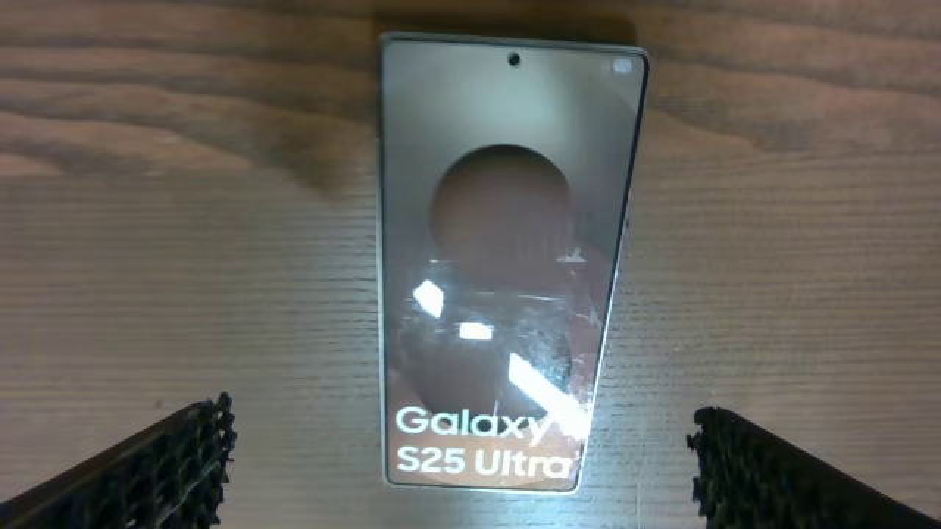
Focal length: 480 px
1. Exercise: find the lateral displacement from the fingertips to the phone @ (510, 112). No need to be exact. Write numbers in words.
Right: one centimetre
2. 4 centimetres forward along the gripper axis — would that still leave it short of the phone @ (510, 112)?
Yes
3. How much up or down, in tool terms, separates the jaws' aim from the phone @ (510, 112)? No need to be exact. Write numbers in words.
Up: five centimetres
